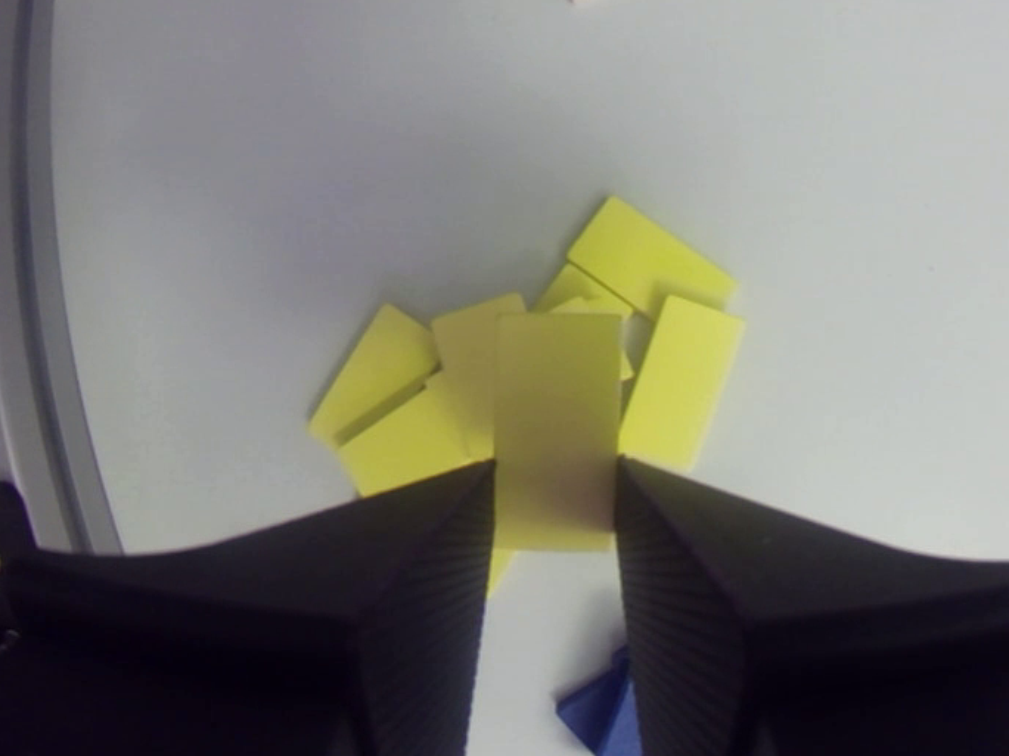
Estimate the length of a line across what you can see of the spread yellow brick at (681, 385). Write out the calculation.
Physical size ~ 2.2 cm
Edge pixels: (638, 371), (718, 397)
Size in the image = sqrt((718 - 638)**2 + (397 - 371)**2) = 84 px
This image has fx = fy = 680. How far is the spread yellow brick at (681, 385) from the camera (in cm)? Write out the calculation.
Distance = focal length * physical size / size in the image = 680 * 2.2 / 84 = 17.8 cm
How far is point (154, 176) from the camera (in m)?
0.190
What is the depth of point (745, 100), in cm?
18.7
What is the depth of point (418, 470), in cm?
16.6
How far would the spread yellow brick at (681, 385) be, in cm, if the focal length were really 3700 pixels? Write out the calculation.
Distance = focal length * physical size / size in the image = 3700 * 2.2 / 84 = 96.9 cm
